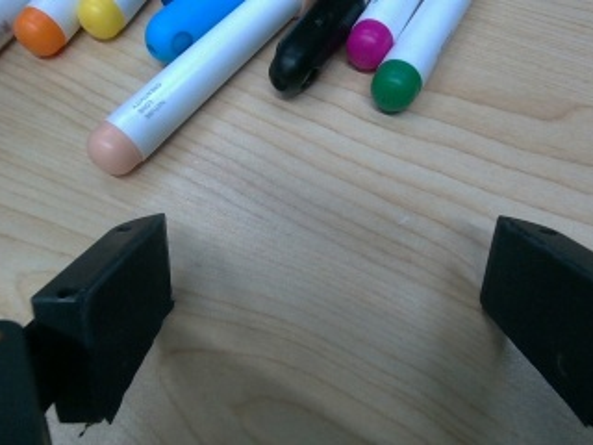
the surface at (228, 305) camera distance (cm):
10.3
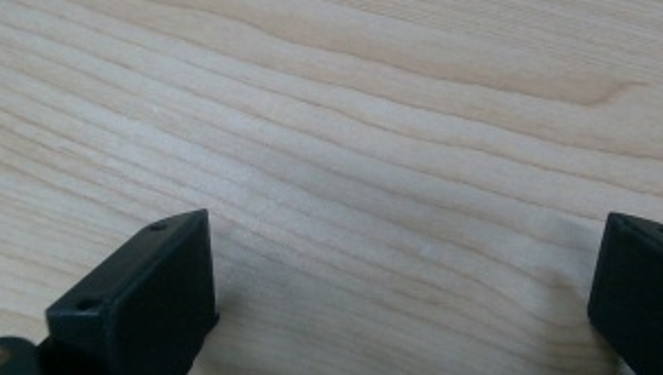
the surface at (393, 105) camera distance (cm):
12.9
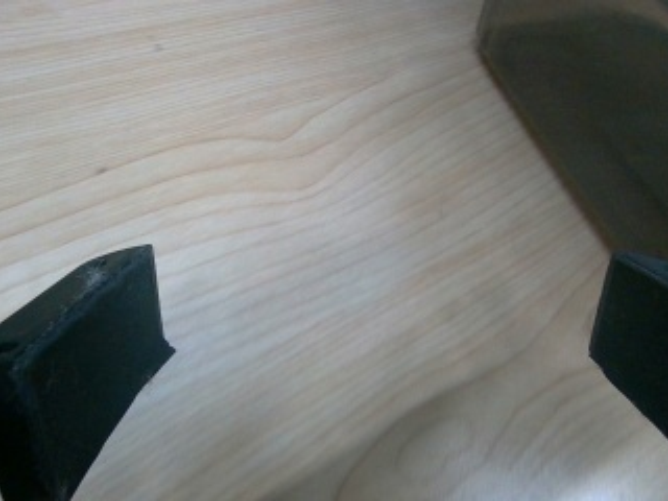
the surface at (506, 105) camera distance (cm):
20.1
